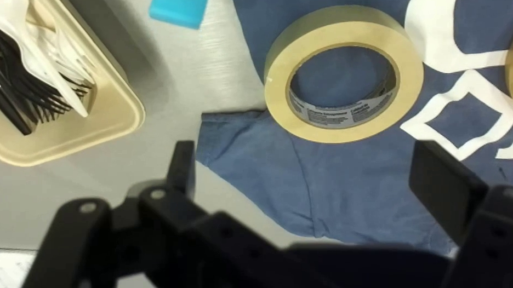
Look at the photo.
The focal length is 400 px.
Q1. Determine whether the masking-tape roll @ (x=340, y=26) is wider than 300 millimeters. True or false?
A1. False.

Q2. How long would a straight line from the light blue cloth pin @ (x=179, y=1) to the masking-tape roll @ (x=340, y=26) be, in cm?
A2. 13.7

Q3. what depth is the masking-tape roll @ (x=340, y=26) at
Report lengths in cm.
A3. 26.5

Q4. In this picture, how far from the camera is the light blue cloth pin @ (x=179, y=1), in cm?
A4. 16.6

